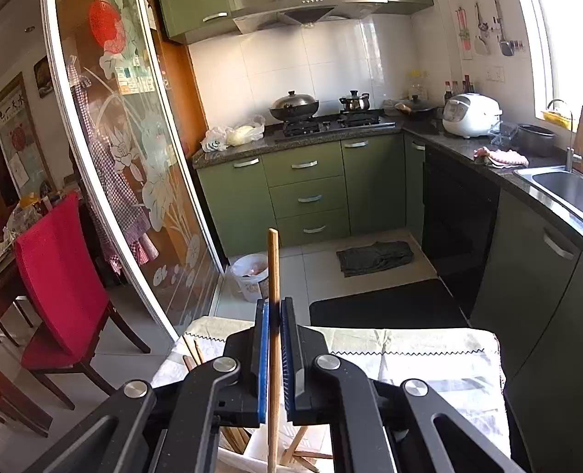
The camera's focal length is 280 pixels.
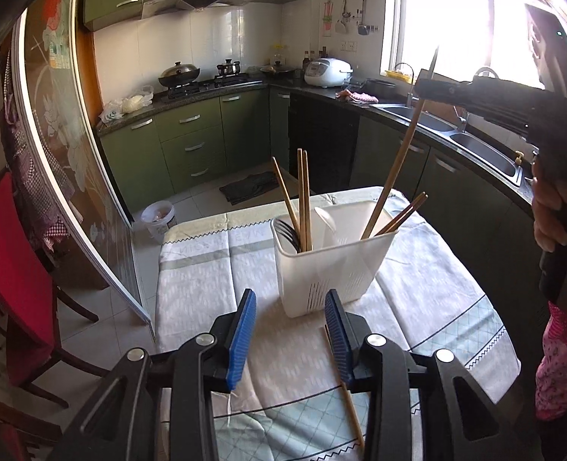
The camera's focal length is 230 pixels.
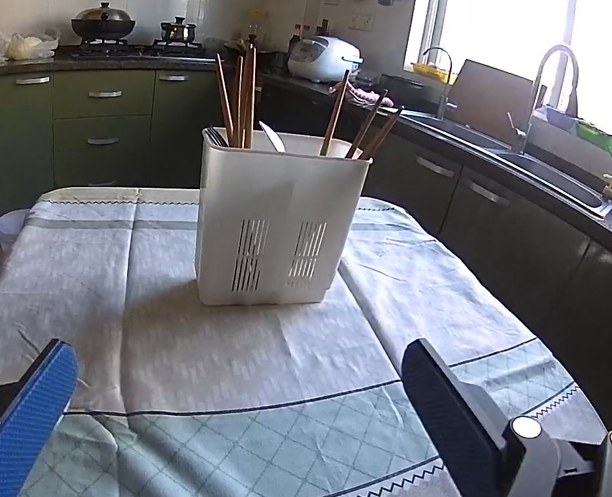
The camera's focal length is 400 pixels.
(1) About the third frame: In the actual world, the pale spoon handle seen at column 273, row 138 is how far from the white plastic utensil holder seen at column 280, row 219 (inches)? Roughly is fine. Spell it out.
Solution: Three inches
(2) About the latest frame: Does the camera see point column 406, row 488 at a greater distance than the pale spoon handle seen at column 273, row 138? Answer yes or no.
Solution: No
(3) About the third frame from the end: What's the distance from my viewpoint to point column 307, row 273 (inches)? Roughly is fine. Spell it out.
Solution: Seventy-two inches
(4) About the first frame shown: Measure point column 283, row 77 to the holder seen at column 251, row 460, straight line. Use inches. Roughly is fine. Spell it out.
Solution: Eighty-five inches
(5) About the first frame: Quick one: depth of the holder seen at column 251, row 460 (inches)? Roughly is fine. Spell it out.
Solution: Seven inches
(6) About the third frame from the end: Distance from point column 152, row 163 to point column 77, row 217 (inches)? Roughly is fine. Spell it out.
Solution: Seventeen inches
